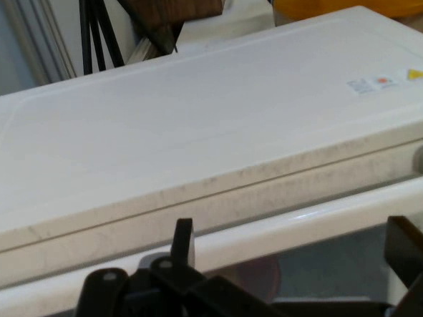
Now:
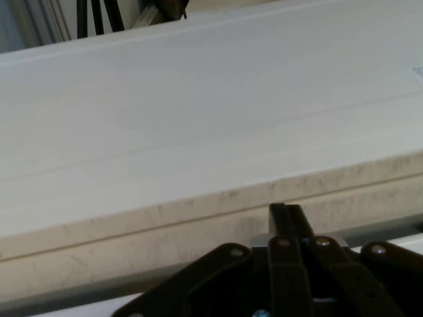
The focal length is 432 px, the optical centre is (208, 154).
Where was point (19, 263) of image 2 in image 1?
[62, 240]
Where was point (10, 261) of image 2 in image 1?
[55, 239]
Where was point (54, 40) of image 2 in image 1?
[60, 76]
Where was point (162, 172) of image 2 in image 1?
[162, 170]
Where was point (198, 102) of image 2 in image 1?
[187, 119]
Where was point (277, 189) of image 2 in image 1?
[245, 175]
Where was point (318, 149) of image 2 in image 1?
[274, 145]
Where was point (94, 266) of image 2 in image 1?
[116, 240]
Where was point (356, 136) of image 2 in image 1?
[301, 134]
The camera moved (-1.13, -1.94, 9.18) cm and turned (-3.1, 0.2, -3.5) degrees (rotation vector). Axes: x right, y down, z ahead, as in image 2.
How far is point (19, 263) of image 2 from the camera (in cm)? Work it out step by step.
Same point in image 1: (62, 240)
Lens distortion: small
Corrected for the turn = (62, 240) rotated by (3.1, -0.2, 3.5) degrees = (57, 207)
Shift in y = 207 − 263 = -56 px
Pixels from centre = 207 − 154 = 53 px
Depth = (focal length × move down − pixels from centre × move ahead) ÷ shift = (432 × (-1.94) − 53 × 9.18) ÷ (-56) = (-838.08 − 486.54) ÷ (-56) = -1324.62 ÷ (-56) = 23.7 cm
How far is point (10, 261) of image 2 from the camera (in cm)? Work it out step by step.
Same point in image 1: (55, 239)
Lens distortion: small
Corrected for the turn = (55, 239) rotated by (3.1, -0.2, 3.5) degrees = (50, 206)
Shift in y = 206 − 261 = -55 px
Pixels from centre = 206 − 154 = 52 px
Depth = (focal length × move down − pixels from centre × move ahead) ÷ shift = (432 × (-1.94) − 52 × 9.18) ÷ (-55) = (-838.08 − 477.36) ÷ (-55) = -1315.44 ÷ (-55) = 23.9 cm
